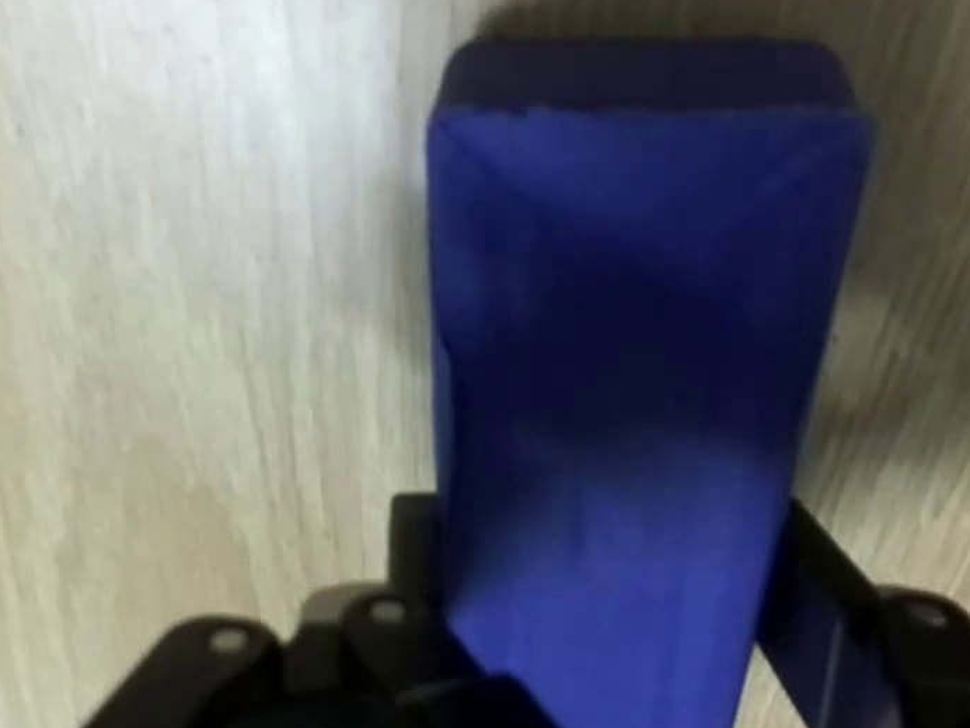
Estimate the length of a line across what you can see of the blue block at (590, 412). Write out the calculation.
Physical size ≈ 4.9 cm
Edges: (435, 412), (806, 414)
Size in the image = √((806 - 435)² + (414 - 412)²) = 371 px
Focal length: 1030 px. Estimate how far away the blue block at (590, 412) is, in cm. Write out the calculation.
Depth = focal length × physical size / size in the image = 1030 × 4.9 / 371 = 13.6 cm
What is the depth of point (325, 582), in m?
0.21
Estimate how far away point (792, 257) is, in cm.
12.3
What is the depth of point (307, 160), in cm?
16.2
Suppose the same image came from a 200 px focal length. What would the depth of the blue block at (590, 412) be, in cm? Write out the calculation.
Depth = focal length × physical size / size in the image = 200 × 4.9 / 371 = 2.6 cm
